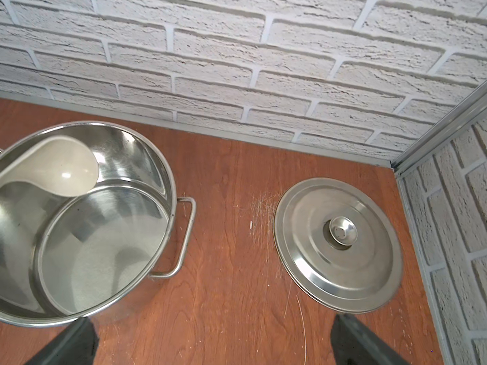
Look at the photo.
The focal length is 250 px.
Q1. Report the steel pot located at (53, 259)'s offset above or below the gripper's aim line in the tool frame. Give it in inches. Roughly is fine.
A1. down 8in

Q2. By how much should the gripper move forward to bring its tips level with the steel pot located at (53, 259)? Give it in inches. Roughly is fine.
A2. 11in

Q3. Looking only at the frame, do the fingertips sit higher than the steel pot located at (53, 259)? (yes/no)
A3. no

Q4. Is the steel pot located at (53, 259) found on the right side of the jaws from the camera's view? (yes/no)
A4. no

